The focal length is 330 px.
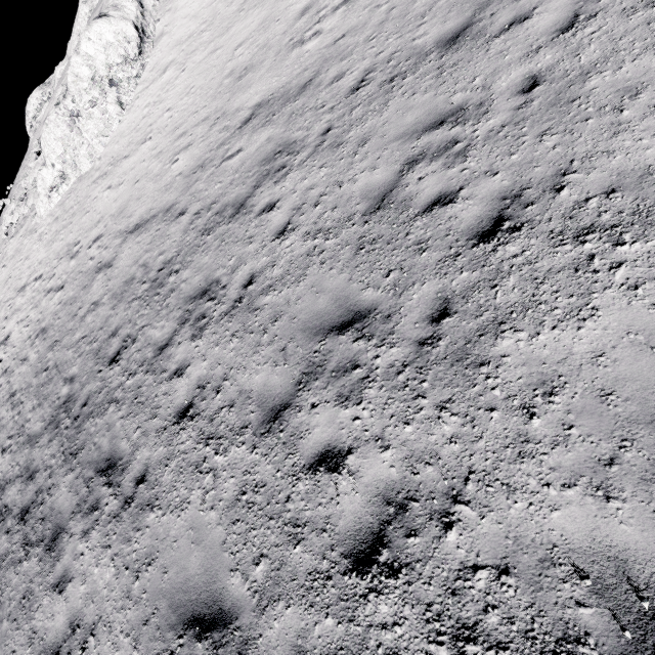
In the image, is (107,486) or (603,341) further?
(107,486)

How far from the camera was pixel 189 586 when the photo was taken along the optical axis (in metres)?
4.31

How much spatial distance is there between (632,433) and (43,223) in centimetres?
2624

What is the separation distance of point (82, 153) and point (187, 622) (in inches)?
847

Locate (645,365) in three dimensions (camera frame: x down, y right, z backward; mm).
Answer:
(341, 2820, -2906)

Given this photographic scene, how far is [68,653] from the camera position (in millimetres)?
4992

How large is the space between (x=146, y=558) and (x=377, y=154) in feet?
26.0

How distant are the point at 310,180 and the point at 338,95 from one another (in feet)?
9.06

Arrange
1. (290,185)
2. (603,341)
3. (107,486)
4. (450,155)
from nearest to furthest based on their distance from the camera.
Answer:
(603,341) < (450,155) < (107,486) < (290,185)

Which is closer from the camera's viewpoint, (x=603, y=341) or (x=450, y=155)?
(x=603, y=341)

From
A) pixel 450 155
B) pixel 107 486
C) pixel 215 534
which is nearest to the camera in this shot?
pixel 215 534

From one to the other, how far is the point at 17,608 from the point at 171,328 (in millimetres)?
6029

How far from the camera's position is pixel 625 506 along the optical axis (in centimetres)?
256

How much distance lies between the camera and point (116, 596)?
4.93 metres

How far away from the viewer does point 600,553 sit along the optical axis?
2.52 m

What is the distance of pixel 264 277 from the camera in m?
6.60

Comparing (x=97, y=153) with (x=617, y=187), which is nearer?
(x=617, y=187)

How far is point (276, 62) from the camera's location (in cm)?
1077

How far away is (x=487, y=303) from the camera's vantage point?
12.8 ft

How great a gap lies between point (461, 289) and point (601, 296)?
1.38m

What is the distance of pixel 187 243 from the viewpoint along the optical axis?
9.20 metres

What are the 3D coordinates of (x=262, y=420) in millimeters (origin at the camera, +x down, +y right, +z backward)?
(1393, -977, -4926)

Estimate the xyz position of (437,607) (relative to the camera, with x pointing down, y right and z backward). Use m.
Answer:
(2.44, 0.96, -2.85)
